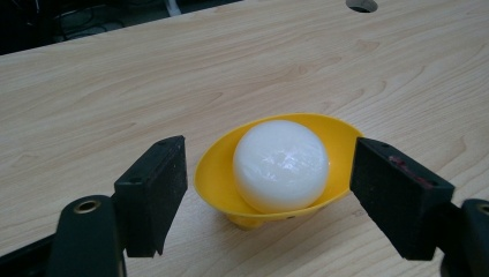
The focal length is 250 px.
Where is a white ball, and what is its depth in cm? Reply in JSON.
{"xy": [280, 162], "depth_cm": 16.2}
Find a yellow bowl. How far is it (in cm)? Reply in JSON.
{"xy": [215, 181], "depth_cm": 18.0}
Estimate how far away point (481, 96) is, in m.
0.28
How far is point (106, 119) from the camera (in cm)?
26.1
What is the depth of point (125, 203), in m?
0.07
